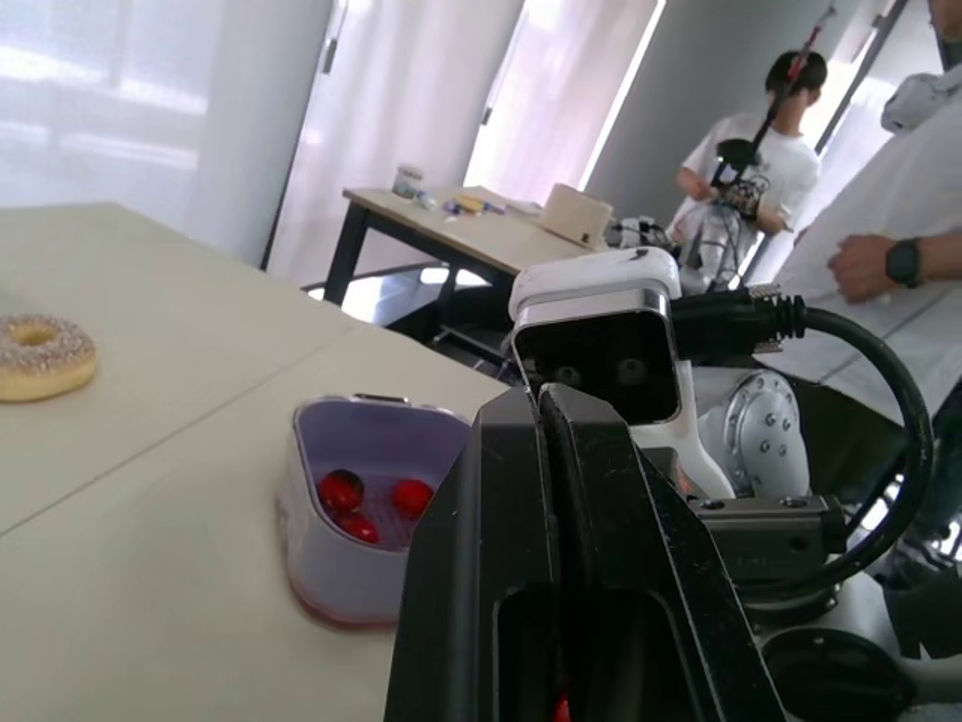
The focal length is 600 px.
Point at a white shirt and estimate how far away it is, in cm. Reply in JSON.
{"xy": [907, 194], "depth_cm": 91.6}
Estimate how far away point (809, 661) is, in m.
0.248
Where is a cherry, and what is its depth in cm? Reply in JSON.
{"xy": [341, 488], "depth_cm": 39.1}
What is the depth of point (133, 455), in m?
0.393
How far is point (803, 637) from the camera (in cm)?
25.1
